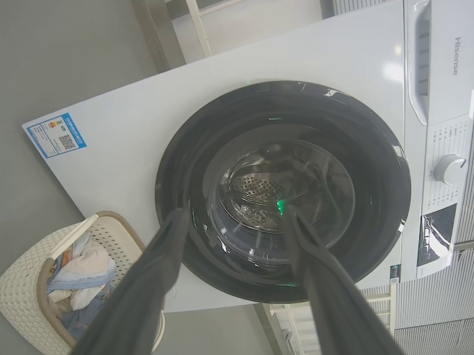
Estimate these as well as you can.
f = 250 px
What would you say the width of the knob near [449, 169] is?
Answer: 0.054 m
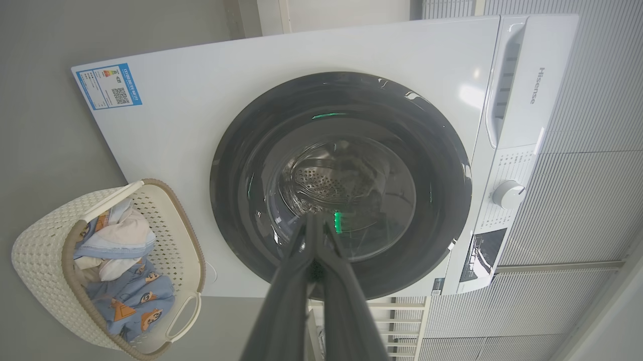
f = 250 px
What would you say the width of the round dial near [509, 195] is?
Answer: 0.053 m
